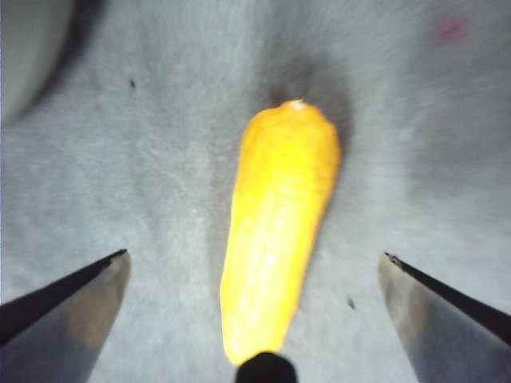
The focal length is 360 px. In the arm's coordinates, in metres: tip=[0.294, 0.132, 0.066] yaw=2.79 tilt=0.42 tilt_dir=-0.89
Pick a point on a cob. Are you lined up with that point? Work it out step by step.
Cob: pixel (275, 230)
Spot straight below the gripper: (283, 239)
Gap right in the picture ~ -0.004 m
Gap up in the picture ~ 0.004 m
Picture right, in the arm's axes = (cos(yaw), sin(yaw)) = (cos(2.79), sin(2.79)) = (-0.939, 0.344)
Picture up, in the arm's axes = (-sin(yaw), cos(yaw)) = (-0.344, -0.939)
Move = gap right * picture right + gap up * picture up = -0.004 * (-0.939, 0.344) + 0.004 * (-0.344, -0.939) = (0.002, -0.005) m
Goal = tip + move = (0.294, 0.132) + (0.002, -0.005) = (0.296, 0.127) m
Length of the move = sqrt(0.002**2 + (-0.005)**2) = 0.005 m
Lined up (within 0.02 m)? 0.005 < 0.02, so yes
